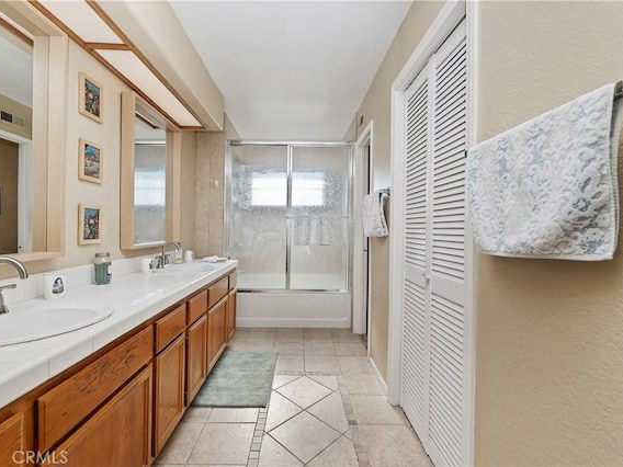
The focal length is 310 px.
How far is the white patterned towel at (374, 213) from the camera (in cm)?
234.8
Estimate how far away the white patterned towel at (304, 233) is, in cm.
399.6
